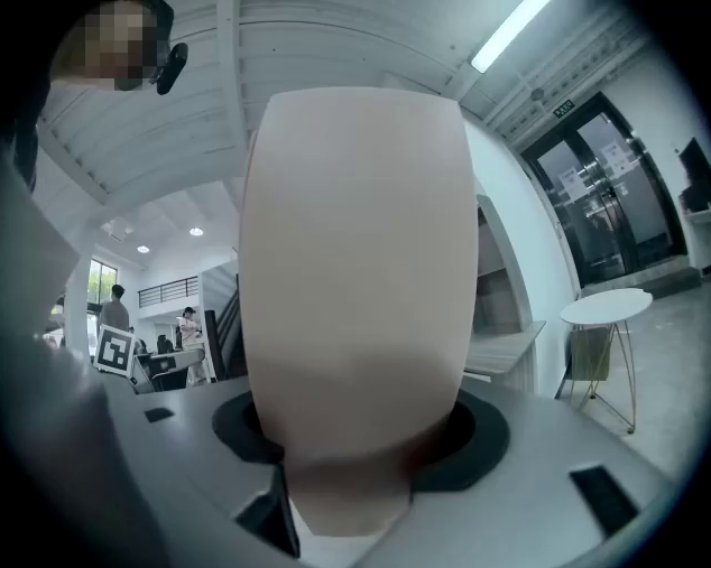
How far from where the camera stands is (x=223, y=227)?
189.78 inches

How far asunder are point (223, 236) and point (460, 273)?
264.94 inches

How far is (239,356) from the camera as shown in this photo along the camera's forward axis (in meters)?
3.185

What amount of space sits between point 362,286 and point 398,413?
5.0 cm

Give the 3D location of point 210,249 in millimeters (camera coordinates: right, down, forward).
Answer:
(-4848, -1161, 4607)

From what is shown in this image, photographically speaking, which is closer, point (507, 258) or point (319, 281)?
point (319, 281)

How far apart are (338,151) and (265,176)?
0.082ft

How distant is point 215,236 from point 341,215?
6839 millimetres

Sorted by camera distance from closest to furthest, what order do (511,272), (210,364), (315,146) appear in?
1. (315,146)
2. (511,272)
3. (210,364)

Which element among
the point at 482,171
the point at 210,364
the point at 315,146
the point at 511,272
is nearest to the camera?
the point at 315,146

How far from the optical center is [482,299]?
79.5cm

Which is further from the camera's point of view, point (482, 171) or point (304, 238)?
point (482, 171)

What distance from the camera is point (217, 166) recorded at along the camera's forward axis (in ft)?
4.406

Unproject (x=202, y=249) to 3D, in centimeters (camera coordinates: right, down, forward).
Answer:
(-511.2, -116.1, 449.0)

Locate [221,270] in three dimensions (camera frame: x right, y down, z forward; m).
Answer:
(-3.524, -0.354, 3.793)

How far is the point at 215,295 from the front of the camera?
318.7 centimetres

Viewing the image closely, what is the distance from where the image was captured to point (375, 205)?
0.159 ft

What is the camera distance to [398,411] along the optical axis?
0.053 metres

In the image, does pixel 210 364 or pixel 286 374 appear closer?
pixel 286 374

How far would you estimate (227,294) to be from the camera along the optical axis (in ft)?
12.219

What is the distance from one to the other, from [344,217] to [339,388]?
0.180 ft

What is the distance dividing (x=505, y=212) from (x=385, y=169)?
1.008 m

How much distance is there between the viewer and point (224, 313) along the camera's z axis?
334.2 centimetres
